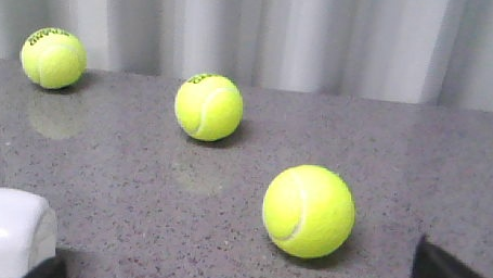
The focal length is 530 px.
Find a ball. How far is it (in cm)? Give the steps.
Position in the image: (307, 201)
Edges: (262, 211), (354, 211)
Size in the image = 354 − 262 = 92 px
Real size ≈ 6.6 cm
Distance = focal length × real size / size in the image = 530 × 6.6 / 92 = 38.0 cm
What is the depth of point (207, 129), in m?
0.517
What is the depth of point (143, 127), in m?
0.559
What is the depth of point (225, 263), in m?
0.388
